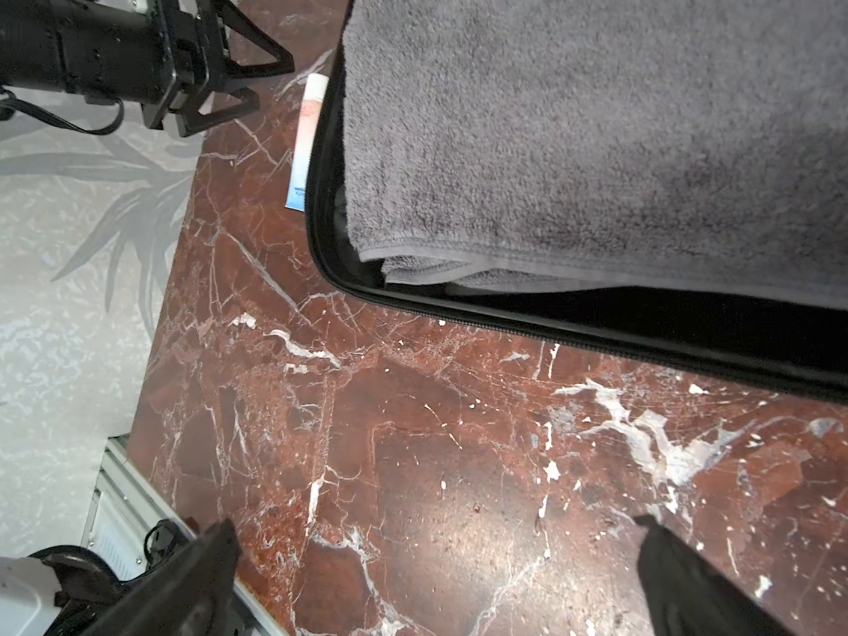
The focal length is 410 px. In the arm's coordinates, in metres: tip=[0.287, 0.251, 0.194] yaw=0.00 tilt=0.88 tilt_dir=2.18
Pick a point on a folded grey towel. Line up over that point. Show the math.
Folded grey towel: pixel (681, 104)
Where the gripper would land: (602, 457)
Error right in the image ≈ 0.063 m
Error up in the image ≈ 0.132 m
Image right, in the arm's axes = (cos(yaw), sin(yaw)) = (cos(0.00), sin(0.00)) = (1.000, 0.000)
Image up, in the arm's axes = (-sin(yaw), cos(yaw)) = (0.000, 1.000)
Move = error right × image right + error up × image up = 0.063 × (1.000, 0.000) + 0.132 × (0.000, 1.000) = (0.063, 0.132) m
New position = tip + move = (0.287, 0.251) + (0.063, 0.132) = (0.350, 0.383) m
Distance to move = √(0.063² + 0.132²) = 0.146 m
Lined up before moving (within 0.02 m)? 0.146 ≥ 0.02, so no
